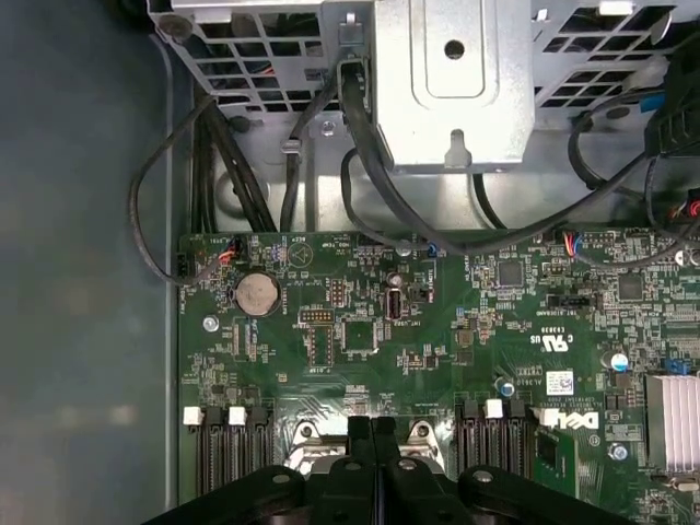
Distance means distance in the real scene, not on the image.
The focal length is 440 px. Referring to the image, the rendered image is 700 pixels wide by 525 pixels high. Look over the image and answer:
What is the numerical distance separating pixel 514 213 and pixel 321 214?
10.0cm

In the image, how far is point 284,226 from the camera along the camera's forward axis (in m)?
0.22

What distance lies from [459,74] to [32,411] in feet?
0.51

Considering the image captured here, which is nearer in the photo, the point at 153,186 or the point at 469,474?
the point at 469,474

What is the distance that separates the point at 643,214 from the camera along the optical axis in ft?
0.69

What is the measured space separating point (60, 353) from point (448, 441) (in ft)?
0.54

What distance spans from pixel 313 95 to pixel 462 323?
0.13m

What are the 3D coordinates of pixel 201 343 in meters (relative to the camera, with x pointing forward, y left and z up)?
(0.211, 0.071, -0.037)

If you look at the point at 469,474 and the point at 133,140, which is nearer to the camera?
the point at 469,474

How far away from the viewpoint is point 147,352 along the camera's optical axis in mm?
186

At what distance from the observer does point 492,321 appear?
8.24 inches

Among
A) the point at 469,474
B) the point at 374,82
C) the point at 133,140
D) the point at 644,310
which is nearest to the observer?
the point at 469,474

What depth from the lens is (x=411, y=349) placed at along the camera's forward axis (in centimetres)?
20.9

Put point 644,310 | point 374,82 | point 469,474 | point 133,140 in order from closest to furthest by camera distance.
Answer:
point 469,474 → point 374,82 → point 133,140 → point 644,310

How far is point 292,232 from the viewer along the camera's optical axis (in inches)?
8.41

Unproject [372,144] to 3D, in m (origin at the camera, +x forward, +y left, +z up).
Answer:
(0.141, -0.008, 0.040)

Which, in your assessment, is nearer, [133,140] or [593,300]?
[133,140]

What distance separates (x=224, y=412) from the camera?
0.20 metres

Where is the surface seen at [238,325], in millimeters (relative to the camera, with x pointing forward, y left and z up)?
(211, 53, -28)

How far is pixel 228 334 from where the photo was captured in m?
0.21

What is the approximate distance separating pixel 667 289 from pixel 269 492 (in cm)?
20.9

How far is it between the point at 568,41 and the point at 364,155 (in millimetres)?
91

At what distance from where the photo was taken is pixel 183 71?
21.5cm
